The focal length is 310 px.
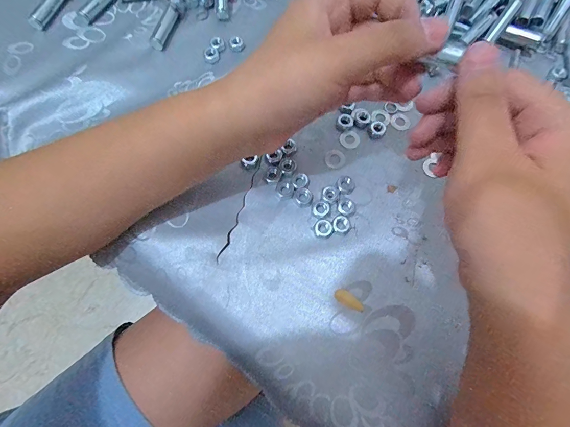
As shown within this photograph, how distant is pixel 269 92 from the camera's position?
0.511 ft

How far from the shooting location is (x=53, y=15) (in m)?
0.28

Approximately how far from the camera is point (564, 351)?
0.12 m

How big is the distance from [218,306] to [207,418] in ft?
0.72

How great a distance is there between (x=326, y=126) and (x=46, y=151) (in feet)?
0.64

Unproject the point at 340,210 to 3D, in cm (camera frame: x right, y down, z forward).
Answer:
(4.2, -0.2, 23.2)

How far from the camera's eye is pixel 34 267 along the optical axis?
8.08 inches

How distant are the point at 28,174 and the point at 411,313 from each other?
26.3 cm

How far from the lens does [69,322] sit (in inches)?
36.25

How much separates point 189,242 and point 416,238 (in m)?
0.17

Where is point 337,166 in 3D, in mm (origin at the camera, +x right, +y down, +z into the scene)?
(42, -38, 246)

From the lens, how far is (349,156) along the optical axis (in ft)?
0.82

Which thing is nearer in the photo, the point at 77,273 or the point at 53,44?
the point at 53,44

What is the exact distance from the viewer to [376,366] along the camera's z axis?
0.653 feet

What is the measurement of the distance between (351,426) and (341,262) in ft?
0.33

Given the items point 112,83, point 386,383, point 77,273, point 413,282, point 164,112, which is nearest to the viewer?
point 164,112

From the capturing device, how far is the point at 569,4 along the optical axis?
0.28 metres

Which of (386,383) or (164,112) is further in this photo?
(386,383)

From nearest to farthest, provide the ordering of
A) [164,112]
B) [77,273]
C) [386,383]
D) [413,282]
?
[164,112], [386,383], [413,282], [77,273]

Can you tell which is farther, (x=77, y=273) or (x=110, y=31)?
(x=77, y=273)

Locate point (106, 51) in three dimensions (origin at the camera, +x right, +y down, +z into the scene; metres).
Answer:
(-0.161, -0.145, 0.279)

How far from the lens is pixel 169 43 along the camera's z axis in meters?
0.28

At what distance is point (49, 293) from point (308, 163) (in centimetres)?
101.3
